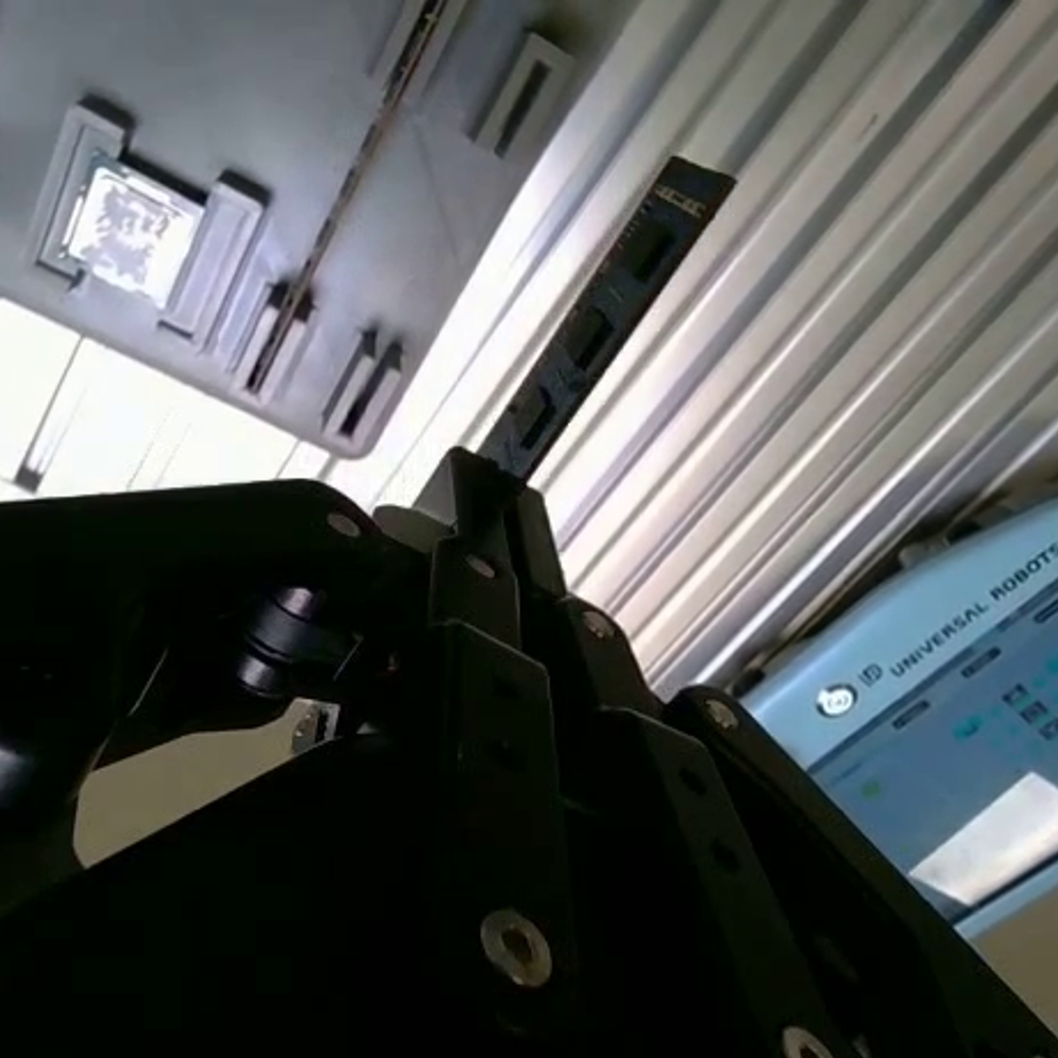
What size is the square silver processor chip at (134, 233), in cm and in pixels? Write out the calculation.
Real size: about 3.7 cm
Edge pixels: (77, 206), (185, 258)
Size in the image = sqrt((185 - 77)^2 + (258 - 206)^2) = 120 px
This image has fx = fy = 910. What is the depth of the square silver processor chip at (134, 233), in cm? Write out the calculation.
Depth = focal length * real size / size in the image = 910 * 3.7 / 120 = 28.1 cm
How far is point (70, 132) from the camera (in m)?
0.279
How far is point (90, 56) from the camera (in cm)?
27.7
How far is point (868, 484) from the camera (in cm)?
37.3
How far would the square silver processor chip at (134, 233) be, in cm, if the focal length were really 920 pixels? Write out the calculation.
Depth = focal length * real size / size in the image = 920 * 3.7 / 120 = 28.4 cm
